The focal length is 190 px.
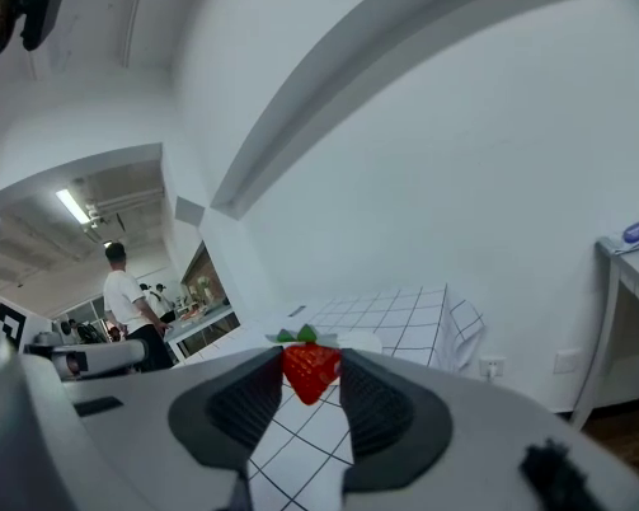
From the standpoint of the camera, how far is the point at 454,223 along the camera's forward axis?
448 mm

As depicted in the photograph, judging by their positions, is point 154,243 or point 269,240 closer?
point 269,240

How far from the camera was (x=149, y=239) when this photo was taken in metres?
4.572

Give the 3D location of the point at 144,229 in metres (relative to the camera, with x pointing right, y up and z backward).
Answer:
(-4.552, 0.660, -3.886)

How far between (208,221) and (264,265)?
1.580 ft

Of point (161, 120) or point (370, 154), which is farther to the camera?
point (161, 120)

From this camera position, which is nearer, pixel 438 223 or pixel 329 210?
pixel 438 223

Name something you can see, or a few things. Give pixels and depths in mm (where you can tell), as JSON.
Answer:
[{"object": "strawberry", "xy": [309, 371], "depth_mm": 101}, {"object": "plate", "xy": [362, 341], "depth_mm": 374}, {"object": "person", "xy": [127, 298]}]

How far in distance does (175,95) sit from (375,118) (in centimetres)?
172.6

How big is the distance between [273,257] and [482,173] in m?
0.995

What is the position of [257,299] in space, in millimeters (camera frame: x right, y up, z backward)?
(-410, -291, -1214)

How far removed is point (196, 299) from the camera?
138.65 inches

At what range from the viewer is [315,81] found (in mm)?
485

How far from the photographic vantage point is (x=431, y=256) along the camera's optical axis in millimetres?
519

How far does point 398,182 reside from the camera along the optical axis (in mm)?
509

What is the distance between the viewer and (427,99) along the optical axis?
0.370 meters

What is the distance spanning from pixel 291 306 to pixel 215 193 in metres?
0.780

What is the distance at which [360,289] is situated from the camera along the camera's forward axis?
73.5 cm
